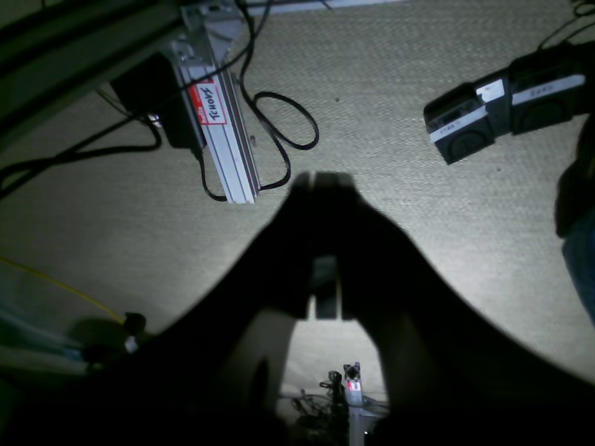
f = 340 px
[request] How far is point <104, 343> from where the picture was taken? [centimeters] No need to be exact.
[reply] 151 centimeters
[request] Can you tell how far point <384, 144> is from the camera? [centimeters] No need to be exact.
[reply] 68 centimeters
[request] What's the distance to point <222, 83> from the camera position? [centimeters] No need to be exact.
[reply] 60 centimeters
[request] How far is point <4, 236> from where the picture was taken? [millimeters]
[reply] 1145 millimeters
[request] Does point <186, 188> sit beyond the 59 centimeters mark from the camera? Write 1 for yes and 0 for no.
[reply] 1
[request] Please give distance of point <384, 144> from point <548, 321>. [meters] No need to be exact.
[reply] 0.80 meters
